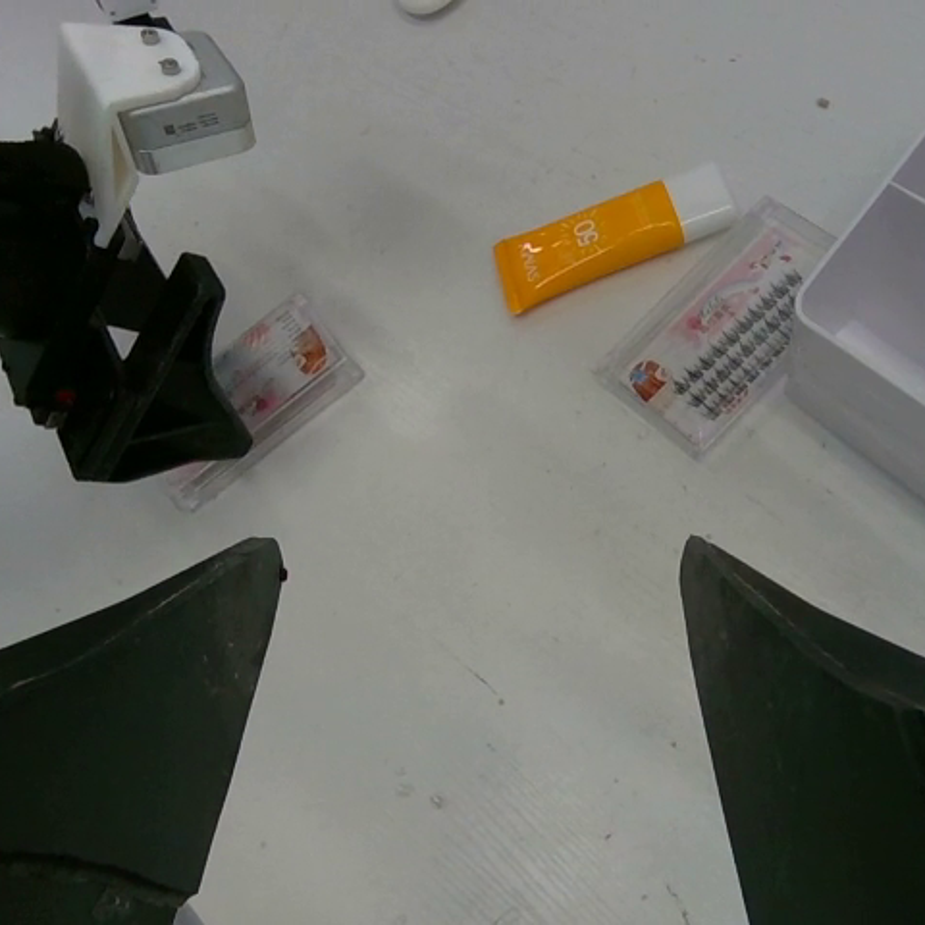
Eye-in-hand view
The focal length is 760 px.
Tapping the orange white-capped tube on its right edge sends it which way, toward the centre or away from the centre of the image?
Answer: toward the centre
Would you need to add to the orange white-capped tube's x-coordinate to reach the centre's x?
Answer: no
